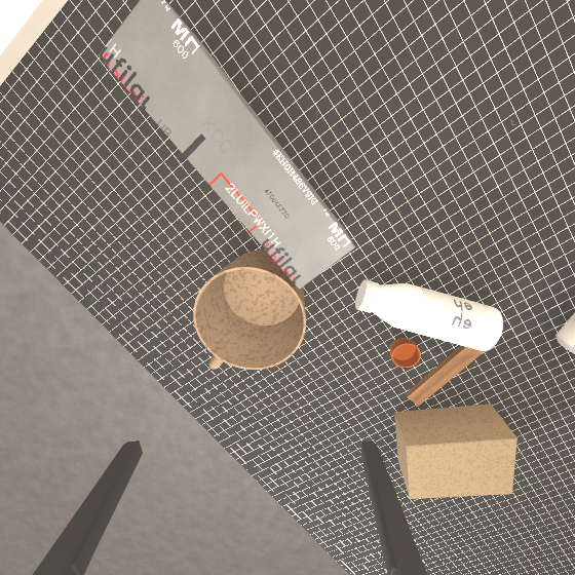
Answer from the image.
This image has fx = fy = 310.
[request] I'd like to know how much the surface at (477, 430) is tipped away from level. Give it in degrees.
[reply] 90°
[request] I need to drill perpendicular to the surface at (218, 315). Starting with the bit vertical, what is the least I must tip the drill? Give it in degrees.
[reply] 86°
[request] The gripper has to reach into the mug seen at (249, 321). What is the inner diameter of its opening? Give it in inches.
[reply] 3.6 inches
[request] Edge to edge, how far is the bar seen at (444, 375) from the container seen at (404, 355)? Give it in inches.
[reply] 1.2 inches
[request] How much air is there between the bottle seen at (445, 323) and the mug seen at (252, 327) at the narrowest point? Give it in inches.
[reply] 2.0 inches
